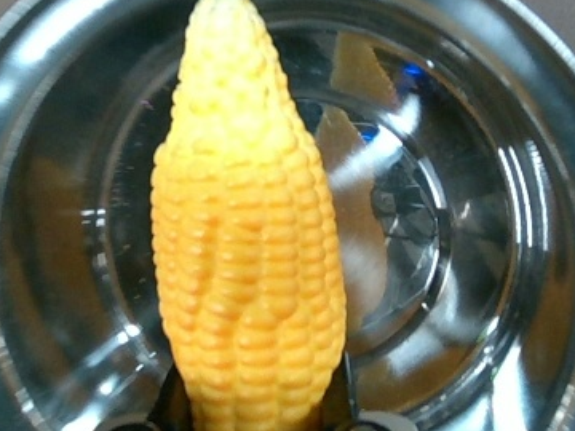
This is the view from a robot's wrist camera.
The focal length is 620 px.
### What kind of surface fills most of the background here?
Shiny, reflective metal

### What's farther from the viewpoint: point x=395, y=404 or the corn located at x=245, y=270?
Point x=395, y=404

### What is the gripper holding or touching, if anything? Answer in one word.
Corn

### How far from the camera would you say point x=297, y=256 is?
14 centimeters

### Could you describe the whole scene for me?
A yellow ear of corn, which looks like a plastic toy, is held at the bottom of the view by the dark gripper. Behind it is a round, shiny metal container seen from above. The metal shows bright highlights and yellowish reflections.

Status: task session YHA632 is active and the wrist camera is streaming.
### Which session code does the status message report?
YHA632

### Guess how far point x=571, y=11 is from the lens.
27 centimeters

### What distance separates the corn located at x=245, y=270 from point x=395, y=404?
11 centimeters

